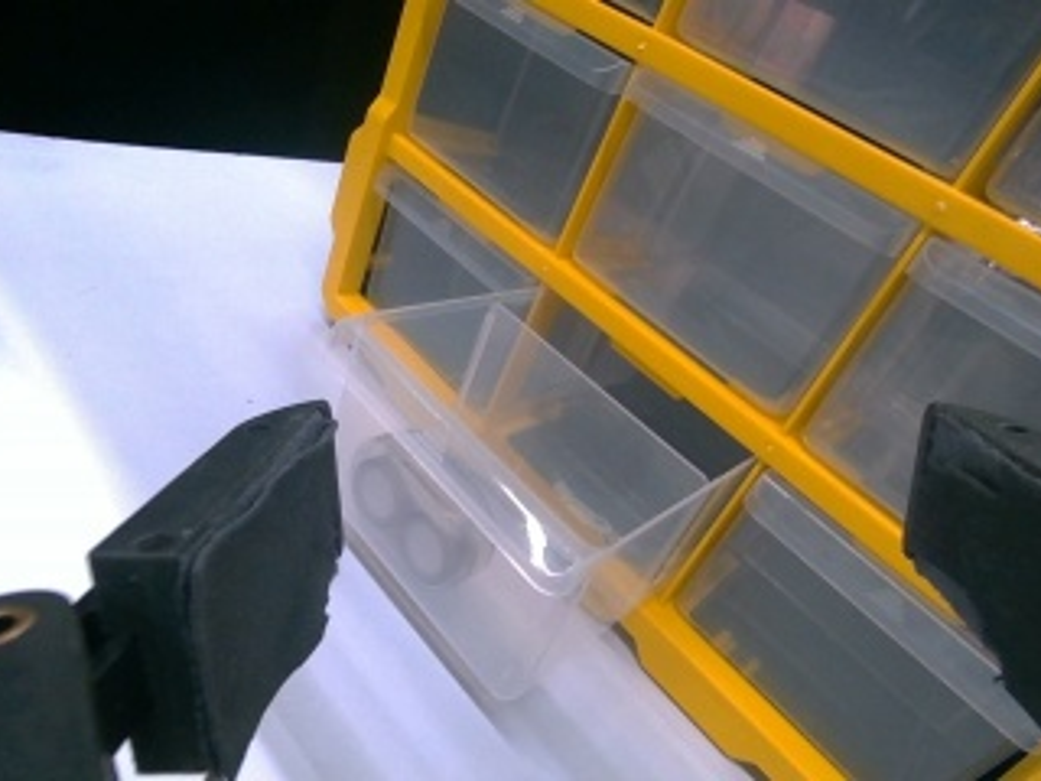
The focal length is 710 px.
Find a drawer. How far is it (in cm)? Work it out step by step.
Location: (743, 245)
Edges: (670, 333), (779, 144)
Apparent span = √((779 - 670)² + (333 - 144)²) = 218 px
Actual span ≈ 7.9 cm
Depth = focal length × actual span / apparent span = 710 × 7.9 / 218 = 25.7 cm
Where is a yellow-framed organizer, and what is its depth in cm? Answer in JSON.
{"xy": [753, 730], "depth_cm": 26.7}
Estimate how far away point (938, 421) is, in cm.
9.2
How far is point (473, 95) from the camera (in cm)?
32.3
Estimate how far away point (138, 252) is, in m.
0.397
